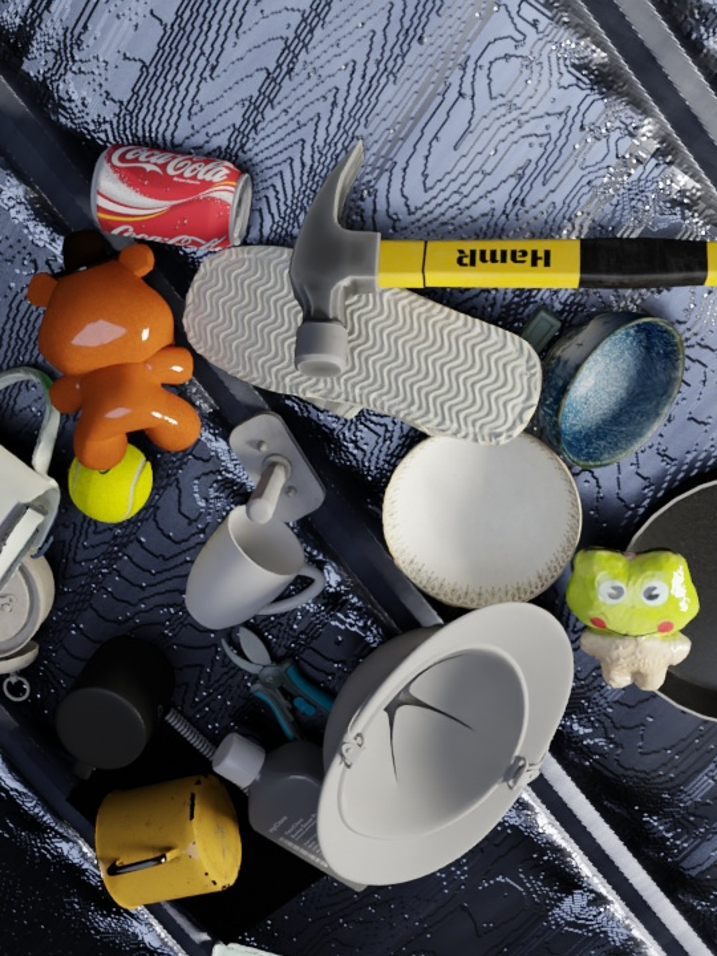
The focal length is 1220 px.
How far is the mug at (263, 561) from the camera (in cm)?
97.8
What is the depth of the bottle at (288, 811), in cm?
102.8
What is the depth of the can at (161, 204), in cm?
87.5
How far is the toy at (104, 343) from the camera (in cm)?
90.7
